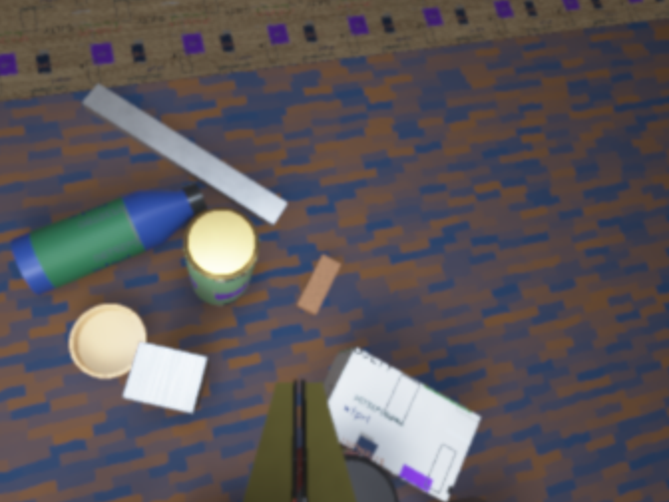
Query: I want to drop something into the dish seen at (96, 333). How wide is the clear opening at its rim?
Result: 6 centimeters
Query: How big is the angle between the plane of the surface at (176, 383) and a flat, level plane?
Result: 0 degrees
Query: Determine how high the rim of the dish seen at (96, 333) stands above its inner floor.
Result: 2 centimeters
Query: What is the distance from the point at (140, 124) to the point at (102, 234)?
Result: 13 centimeters
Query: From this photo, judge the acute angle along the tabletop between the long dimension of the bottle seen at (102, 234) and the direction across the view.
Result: 27 degrees
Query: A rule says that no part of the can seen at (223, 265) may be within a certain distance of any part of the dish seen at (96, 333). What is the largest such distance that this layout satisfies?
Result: 5 centimeters
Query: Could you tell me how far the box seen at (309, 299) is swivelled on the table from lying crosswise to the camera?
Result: 64 degrees
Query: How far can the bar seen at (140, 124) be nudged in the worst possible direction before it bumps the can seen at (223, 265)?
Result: 4 centimeters
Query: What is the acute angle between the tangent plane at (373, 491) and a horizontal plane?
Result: 0 degrees
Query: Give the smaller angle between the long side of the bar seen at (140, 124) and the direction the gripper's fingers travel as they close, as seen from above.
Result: 31 degrees
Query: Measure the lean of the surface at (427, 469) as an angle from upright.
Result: 90 degrees
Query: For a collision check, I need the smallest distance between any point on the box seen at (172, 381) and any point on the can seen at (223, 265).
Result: 5 centimeters
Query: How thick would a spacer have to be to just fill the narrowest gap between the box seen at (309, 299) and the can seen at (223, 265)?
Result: 5 centimeters
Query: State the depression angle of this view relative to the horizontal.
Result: 72 degrees
